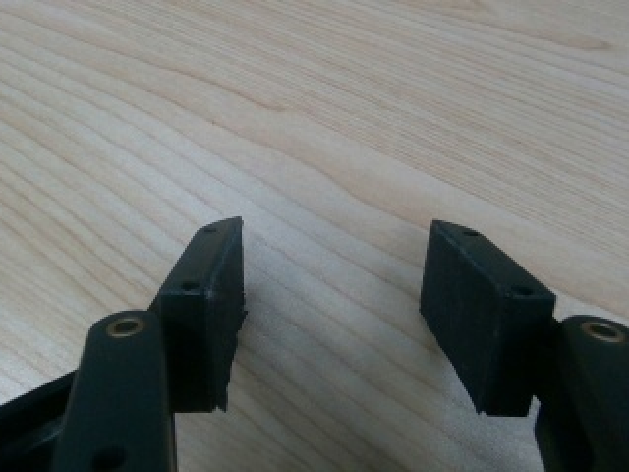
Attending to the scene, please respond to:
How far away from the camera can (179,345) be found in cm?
6.6

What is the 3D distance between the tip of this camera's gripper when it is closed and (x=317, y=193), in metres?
0.02

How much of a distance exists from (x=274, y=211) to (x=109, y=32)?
4.19 inches

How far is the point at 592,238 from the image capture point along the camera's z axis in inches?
4.82

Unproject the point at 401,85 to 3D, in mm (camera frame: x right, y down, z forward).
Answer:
(31, -53, 151)

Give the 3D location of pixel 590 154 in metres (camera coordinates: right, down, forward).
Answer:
(0.087, -0.026, 0.139)

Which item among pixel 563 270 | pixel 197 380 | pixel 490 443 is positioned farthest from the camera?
pixel 563 270

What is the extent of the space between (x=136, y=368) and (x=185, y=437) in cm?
4.7

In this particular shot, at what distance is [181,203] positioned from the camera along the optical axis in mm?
122

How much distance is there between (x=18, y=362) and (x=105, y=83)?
9.8 centimetres

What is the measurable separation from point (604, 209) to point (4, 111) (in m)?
0.19

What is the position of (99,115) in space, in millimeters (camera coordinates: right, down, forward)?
(-72, -40, 139)

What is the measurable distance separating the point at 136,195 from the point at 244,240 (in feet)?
0.12

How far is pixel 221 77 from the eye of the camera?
0.492 feet

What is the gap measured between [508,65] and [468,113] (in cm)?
3.1

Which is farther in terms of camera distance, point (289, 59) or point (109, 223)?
point (289, 59)

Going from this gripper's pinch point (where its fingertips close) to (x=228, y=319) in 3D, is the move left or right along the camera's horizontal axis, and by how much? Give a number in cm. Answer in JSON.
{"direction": "left", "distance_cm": 1.9}

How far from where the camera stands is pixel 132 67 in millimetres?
151

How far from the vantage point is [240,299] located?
0.10 metres

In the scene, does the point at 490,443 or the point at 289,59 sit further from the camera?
the point at 289,59

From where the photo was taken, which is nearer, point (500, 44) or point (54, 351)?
point (54, 351)

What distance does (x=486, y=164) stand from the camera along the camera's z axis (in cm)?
13.5

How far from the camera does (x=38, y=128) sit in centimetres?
13.5

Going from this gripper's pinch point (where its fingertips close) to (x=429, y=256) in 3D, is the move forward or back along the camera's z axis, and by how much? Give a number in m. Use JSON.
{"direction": "back", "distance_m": 0.020}

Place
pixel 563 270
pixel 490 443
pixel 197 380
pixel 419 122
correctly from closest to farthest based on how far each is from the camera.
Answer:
pixel 197 380
pixel 490 443
pixel 563 270
pixel 419 122

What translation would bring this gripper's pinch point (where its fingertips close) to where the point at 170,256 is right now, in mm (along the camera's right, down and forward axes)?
(-42, -1, 1)

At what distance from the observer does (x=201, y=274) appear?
0.07m
